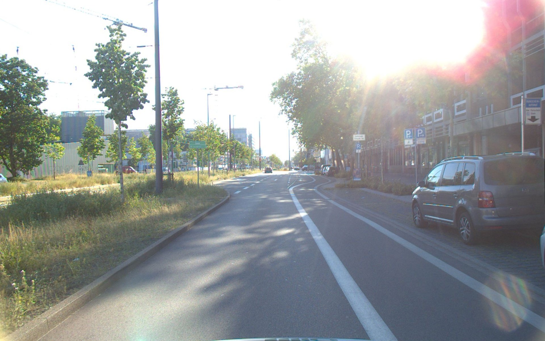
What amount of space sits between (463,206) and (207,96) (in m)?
41.0

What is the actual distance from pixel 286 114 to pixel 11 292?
4788 cm

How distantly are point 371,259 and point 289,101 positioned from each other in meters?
42.3

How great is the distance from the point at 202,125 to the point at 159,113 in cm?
2056

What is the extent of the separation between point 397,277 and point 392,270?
0.37m

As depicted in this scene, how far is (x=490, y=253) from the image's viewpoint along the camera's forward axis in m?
8.05

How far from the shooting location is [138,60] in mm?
15918

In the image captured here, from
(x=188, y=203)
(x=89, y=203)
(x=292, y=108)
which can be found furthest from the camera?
(x=292, y=108)

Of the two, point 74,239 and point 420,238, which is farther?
point 420,238

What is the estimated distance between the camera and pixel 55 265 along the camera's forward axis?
6.75 metres

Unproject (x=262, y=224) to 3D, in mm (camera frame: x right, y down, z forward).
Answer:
(-387, 1474, 12557)

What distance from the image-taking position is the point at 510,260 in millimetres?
7499

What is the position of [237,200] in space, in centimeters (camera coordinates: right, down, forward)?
(-189, 147, 2172)

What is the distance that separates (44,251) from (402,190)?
18.4 metres

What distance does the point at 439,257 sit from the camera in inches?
317

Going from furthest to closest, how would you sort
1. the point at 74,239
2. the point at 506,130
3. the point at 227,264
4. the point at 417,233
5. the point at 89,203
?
the point at 506,130, the point at 89,203, the point at 417,233, the point at 74,239, the point at 227,264

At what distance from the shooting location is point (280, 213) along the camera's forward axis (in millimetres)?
15677

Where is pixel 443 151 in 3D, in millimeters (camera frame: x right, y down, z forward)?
(14487, -1330, 39860)

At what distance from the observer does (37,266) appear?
21.6 ft

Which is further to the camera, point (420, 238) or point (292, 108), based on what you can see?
point (292, 108)

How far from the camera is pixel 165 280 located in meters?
6.27

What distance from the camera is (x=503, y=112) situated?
70.8 ft
